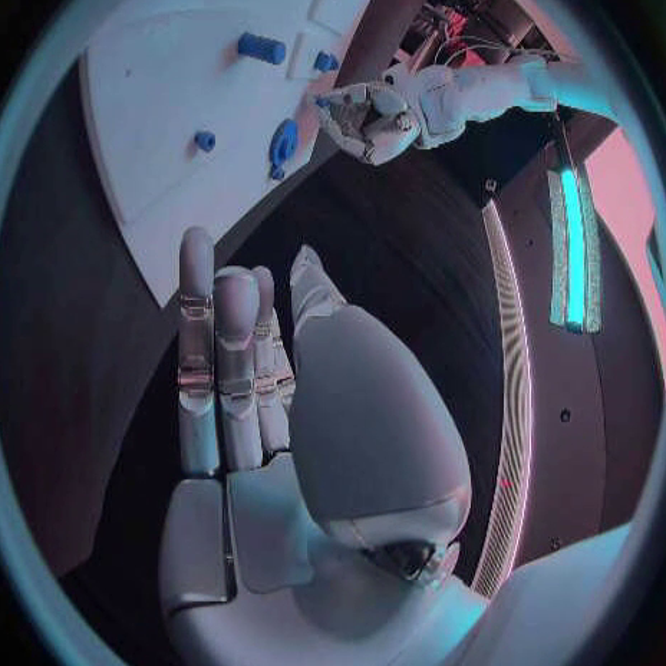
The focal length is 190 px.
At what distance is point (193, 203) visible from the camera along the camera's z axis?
0.473ft

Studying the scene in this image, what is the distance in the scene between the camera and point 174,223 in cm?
13.3

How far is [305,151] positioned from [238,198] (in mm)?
198

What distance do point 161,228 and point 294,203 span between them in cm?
32.8

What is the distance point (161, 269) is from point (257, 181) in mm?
171

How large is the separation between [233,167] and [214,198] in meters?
0.04

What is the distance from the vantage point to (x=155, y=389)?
20.5 cm

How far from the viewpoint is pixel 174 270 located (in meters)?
0.17

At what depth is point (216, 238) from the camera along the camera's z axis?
0.710 feet

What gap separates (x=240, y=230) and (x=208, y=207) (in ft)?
0.38

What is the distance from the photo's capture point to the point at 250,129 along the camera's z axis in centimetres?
15.7

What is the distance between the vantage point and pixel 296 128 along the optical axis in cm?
22.4

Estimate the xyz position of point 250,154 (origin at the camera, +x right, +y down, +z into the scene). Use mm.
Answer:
(-101, -179, 186)

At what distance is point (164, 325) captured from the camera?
0.650ft

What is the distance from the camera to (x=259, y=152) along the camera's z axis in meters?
0.20

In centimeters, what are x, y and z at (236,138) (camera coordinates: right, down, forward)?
(-10.1, -16.6, 14.7)

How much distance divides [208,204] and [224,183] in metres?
0.03

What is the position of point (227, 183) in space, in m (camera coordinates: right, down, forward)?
(-0.123, -0.143, 0.179)
